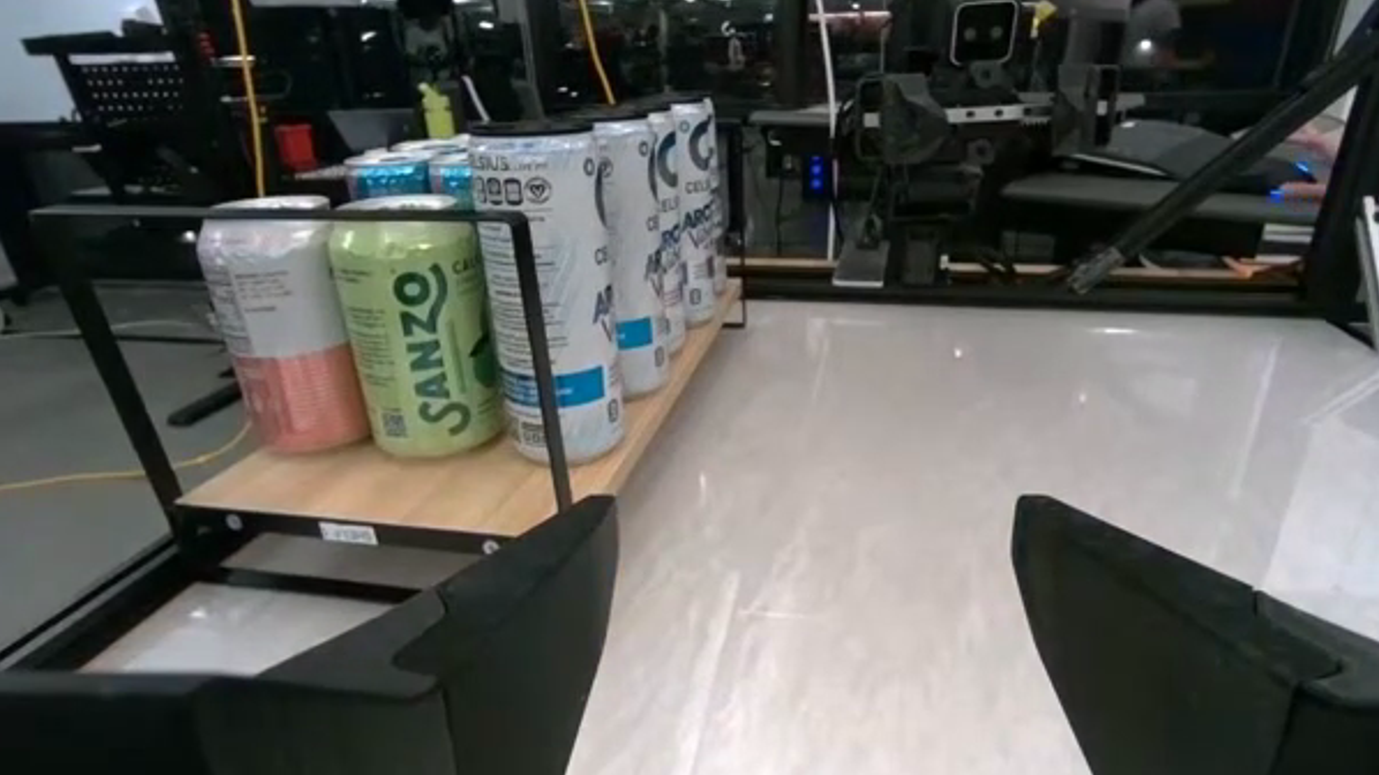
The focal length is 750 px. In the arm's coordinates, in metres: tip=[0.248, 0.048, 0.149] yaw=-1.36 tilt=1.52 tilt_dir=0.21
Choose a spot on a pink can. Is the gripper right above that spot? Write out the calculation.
Pink can: pixel (282, 319)
Going straight down, the gripper lands: below the image
Error right in the image ≈ -0.225 m
Error up in the image ≈ 0.236 m
Image right, in the arm's axes = (cos(yaw), sin(yaw)) = (cos(-1.36), sin(-1.36)) = (0.209, -0.978)
Image up, in the arm's axes = (-sin(yaw), cos(yaw)) = (0.978, 0.209)
Move = error right · image right + error up · image up = -0.225 · (0.209, -0.978) + 0.236 · (0.978, 0.209) = (0.184, 0.269) m
New position = tip + move = (0.248, 0.048) + (0.184, 0.269) = (0.432, 0.317) m
Distance to move = √(0.184² + 0.269²) = 0.326 m
Lined up (within 0.02 m)? 0.326 ≥ 0.02, so no
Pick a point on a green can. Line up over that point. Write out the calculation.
Green can: pixel (423, 321)
Going straight down, the gripper lands: below the image
Error right in the image ≈ -0.159 m
Error up in the image ≈ 0.237 m
Image right, in the arm's axes = (cos(yaw), sin(yaw)) = (cos(-1.36), sin(-1.36)) = (0.209, -0.978)
Image up, in the arm's axes = (-sin(yaw), cos(yaw)) = (0.978, 0.209)
Move = error right · image right + error up · image up = -0.159 · (0.209, -0.978) + 0.237 · (0.978, 0.209) = (0.199, 0.205) m
New position = tip + move = (0.248, 0.048) + (0.199, 0.205) = (0.447, 0.253) m
Distance to move = √(0.199² + 0.205²) = 0.286 m
Lined up to begin with (within 0.02 m)? 0.286 ≥ 0.02, so no
